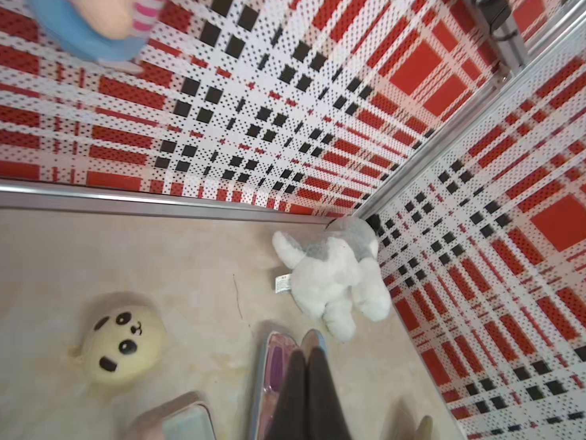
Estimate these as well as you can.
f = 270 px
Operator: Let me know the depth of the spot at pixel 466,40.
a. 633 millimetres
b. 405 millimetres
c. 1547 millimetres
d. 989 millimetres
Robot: b.
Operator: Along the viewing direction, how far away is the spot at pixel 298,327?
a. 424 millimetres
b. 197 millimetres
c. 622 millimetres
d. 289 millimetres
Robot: a.
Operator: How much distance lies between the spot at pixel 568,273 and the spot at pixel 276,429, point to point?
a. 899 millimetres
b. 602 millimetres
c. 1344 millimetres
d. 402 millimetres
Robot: b.
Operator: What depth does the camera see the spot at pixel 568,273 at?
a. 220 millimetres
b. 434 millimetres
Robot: b.
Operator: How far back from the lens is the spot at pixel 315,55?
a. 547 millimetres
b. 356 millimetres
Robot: b.
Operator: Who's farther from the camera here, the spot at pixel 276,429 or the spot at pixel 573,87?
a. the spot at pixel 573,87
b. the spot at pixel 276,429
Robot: a.
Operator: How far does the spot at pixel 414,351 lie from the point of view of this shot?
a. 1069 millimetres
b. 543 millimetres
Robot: b.
